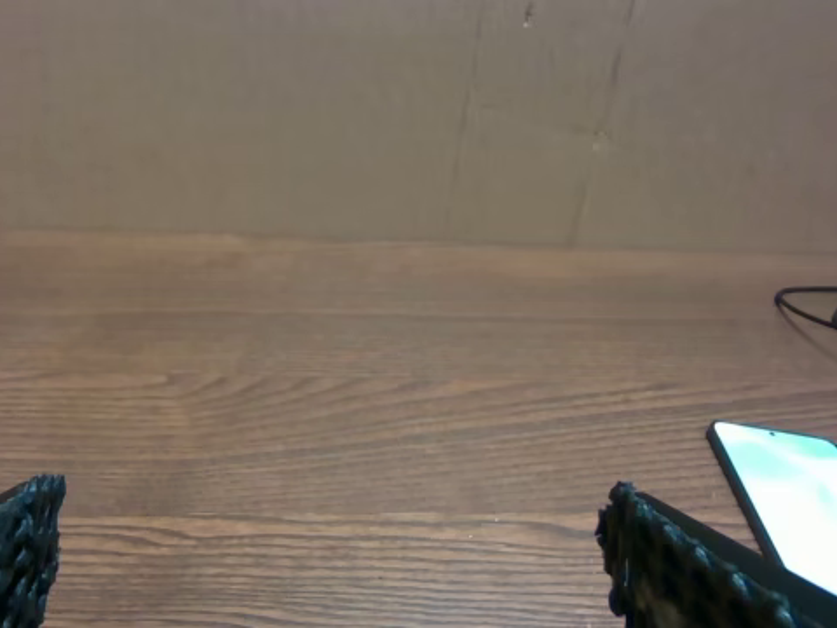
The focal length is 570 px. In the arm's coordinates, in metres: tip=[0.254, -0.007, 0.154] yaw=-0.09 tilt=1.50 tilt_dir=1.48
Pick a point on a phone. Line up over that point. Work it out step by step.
Phone: at (820, 520)
Where the gripper would land: below the picture
Gap right in the picture ~ 0.270 m
Gap up in the picture ~ 0.143 m
Picture right, in the arm's axes = (cos(yaw), sin(yaw)) = (cos(-0.09), sin(-0.09)) = (0.996, -0.090)
Picture up, in the arm's axes = (-sin(yaw), cos(yaw)) = (0.090, 0.996)
Move = gap right * picture right + gap up * picture up = 0.270 * (0.996, -0.090) + 0.143 * (0.090, 0.996) = (0.282, 0.118) m
Goal = tip + move = (0.254, -0.007) + (0.282, 0.118) = (0.536, 0.111) m
Distance to move = sqrt(0.282**2 + 0.118**2) = 0.306 m
Lined up to begin with (within 0.02 m)? 0.306 >= 0.02, so no
